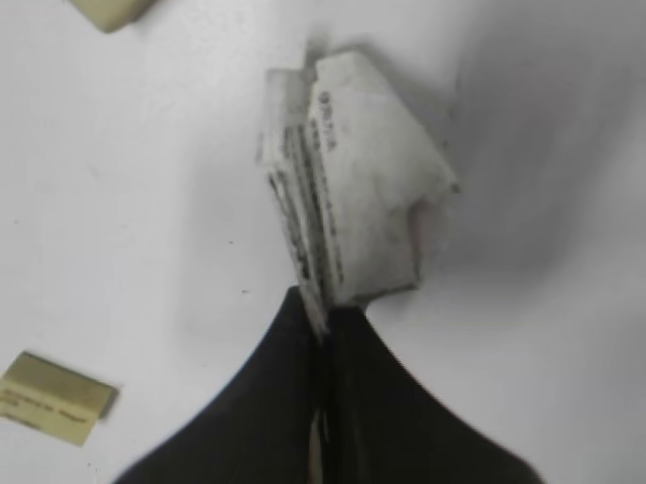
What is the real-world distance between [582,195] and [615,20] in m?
0.039

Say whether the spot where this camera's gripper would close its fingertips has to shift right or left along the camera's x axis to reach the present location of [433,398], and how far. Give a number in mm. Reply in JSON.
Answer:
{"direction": "right", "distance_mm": 17}

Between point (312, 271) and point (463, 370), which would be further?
point (463, 370)

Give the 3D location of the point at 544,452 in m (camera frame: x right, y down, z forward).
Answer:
(0.075, 0.079, 0.171)

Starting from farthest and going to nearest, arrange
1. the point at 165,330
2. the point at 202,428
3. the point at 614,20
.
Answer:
the point at 165,330, the point at 614,20, the point at 202,428

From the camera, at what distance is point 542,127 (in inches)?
4.31

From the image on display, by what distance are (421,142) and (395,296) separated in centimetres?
5.2

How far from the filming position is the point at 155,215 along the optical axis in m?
0.128

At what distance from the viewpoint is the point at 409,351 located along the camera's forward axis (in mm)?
149

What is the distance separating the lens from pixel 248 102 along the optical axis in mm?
110

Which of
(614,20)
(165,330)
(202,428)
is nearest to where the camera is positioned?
(202,428)

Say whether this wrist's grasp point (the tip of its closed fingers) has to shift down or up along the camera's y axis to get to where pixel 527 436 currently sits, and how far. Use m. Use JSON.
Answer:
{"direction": "down", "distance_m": 0.046}

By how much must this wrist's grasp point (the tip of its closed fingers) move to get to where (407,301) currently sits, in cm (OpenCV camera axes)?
(2.4, -0.3, 1.8)

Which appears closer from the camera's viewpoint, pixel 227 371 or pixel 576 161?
pixel 576 161

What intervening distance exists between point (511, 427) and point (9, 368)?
16.0 cm

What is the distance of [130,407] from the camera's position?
171 mm

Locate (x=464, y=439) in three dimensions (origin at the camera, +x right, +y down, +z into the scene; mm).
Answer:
(18, 27, 63)

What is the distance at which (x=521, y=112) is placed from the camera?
0.354ft

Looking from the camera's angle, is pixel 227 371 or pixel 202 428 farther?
pixel 227 371

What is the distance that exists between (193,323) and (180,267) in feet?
0.068

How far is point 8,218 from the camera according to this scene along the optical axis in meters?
0.131

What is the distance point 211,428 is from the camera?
0.067m

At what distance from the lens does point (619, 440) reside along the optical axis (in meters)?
0.166

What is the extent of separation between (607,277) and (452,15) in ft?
0.264

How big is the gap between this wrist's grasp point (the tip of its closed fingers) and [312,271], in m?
0.026

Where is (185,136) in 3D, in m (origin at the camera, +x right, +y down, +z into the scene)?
(-0.032, -0.020, 0.115)
